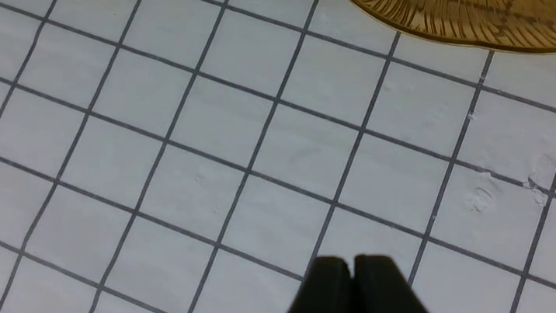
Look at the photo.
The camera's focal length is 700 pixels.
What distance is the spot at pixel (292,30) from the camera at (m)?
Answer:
0.381 metres
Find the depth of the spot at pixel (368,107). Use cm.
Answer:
36.3 centimetres
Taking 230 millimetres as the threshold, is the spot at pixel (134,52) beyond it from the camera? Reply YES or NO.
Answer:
YES
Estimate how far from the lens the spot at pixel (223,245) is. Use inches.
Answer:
14.4 inches
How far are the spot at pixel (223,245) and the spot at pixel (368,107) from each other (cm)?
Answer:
10.3 centimetres
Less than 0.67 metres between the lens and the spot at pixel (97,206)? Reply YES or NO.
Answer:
YES
